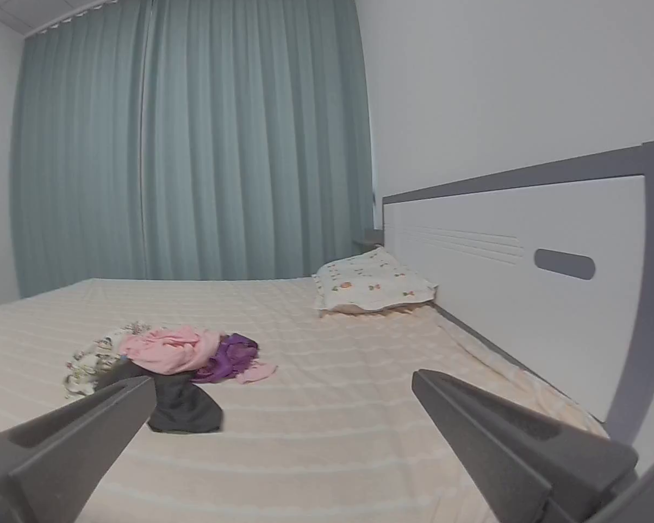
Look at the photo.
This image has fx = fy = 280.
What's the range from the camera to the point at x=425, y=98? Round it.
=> 103 centimeters from the camera.
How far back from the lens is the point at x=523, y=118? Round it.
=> It's roughly 54 centimeters from the lens.
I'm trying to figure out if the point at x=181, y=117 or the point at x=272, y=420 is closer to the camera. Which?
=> The point at x=272, y=420 sits closer.
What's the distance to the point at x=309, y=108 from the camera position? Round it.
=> 183 centimeters from the camera.
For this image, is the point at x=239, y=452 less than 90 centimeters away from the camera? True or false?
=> True
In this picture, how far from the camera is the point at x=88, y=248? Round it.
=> The depth is 182 centimeters.
